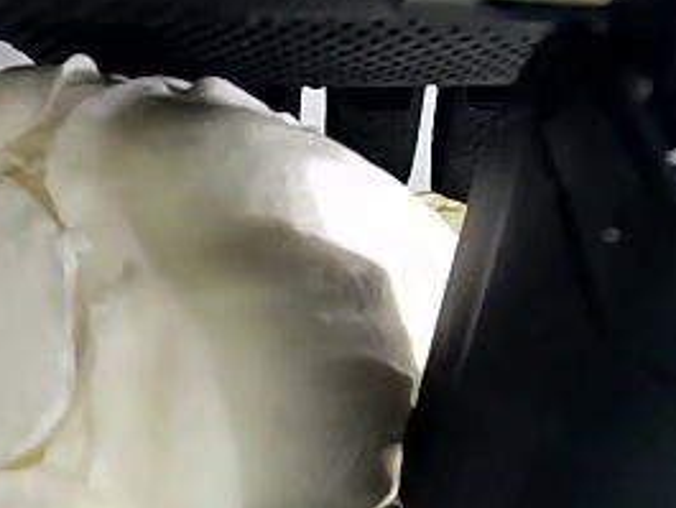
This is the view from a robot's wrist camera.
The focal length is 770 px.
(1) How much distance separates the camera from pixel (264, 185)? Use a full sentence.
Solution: The z-distance from the camera to pixel (264, 185) is 9.1 centimeters.
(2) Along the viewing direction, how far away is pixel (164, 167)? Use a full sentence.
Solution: The distance between the lens and pixel (164, 167) is 8.7 centimeters.
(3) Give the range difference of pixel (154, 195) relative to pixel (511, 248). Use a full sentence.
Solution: The additional distance from the camera to pixel (154, 195), beyond pixel (511, 248), is 2.3 centimeters.
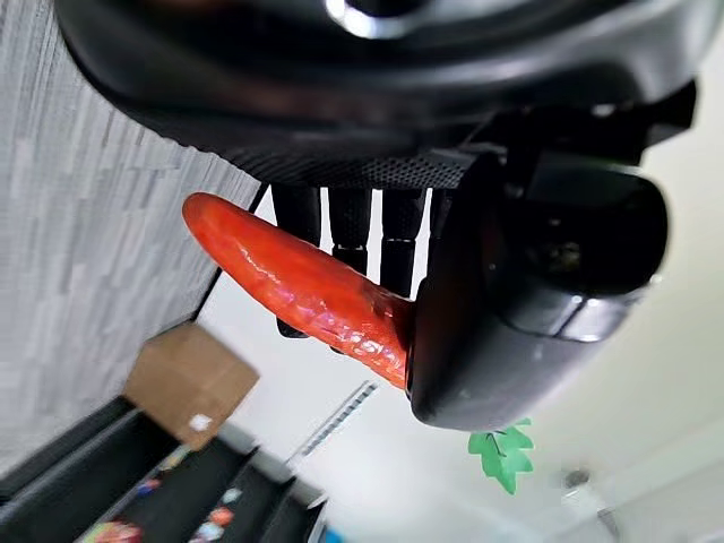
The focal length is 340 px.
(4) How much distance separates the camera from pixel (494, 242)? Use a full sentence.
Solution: The z-distance from the camera to pixel (494, 242) is 5.4 centimeters.
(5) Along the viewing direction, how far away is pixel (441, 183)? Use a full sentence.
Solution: The distance between the lens and pixel (441, 183) is 9.7 centimeters.
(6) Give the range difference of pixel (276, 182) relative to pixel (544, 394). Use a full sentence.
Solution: The additional distance from the camera to pixel (276, 182), beyond pixel (544, 394), is 3.2 centimeters.
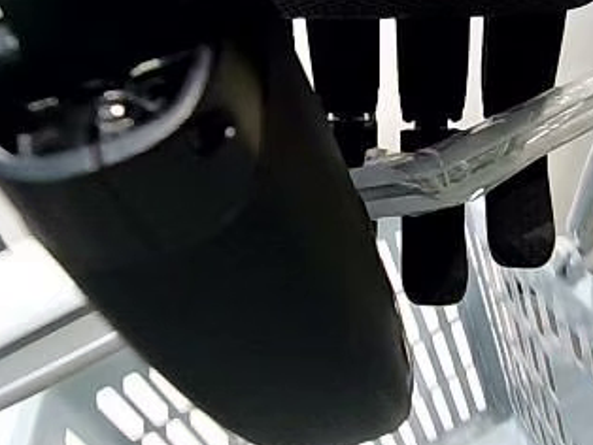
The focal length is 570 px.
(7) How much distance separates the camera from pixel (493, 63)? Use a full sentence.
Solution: The z-distance from the camera to pixel (493, 63) is 11.0 centimeters.
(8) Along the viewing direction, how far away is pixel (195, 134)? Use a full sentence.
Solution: The distance between the lens and pixel (195, 134) is 5.4 centimeters.
